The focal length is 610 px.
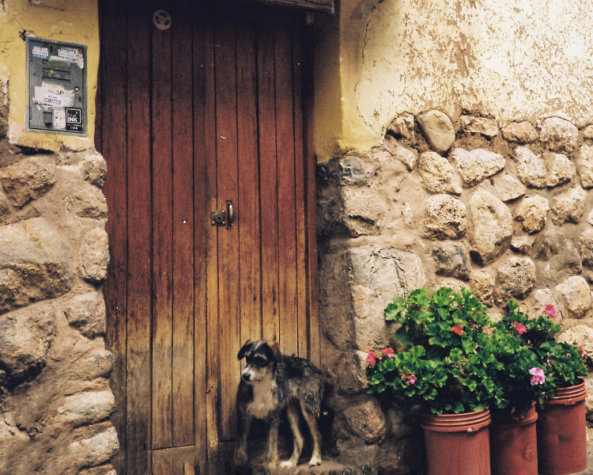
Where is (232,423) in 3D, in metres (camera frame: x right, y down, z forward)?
(-0.32, 0.95, 3.09)

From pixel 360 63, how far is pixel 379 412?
1794 millimetres

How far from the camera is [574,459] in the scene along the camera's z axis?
10.6 feet

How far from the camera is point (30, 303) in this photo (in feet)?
7.51

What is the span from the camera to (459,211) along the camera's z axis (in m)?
3.35

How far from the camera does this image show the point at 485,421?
287 cm

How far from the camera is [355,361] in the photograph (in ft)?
9.95

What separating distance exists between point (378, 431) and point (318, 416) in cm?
30

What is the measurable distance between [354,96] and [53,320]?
6.04ft

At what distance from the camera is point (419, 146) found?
3.37 meters

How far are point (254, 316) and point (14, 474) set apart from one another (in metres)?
1.35

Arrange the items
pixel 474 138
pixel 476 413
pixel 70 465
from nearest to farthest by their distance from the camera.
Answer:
pixel 70 465, pixel 476 413, pixel 474 138

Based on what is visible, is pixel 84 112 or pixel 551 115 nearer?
pixel 84 112

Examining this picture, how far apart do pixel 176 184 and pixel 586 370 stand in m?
2.42

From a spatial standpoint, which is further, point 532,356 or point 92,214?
point 532,356

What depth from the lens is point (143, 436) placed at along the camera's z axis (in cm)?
287

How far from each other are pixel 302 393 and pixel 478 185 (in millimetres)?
1565

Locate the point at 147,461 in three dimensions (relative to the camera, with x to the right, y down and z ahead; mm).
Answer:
(-706, 1062, 2879)

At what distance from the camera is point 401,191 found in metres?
3.28

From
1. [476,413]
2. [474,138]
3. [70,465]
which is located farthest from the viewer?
[474,138]

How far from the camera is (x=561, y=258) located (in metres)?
3.76

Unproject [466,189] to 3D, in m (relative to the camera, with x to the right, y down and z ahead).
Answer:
(0.98, -0.27, 3.48)
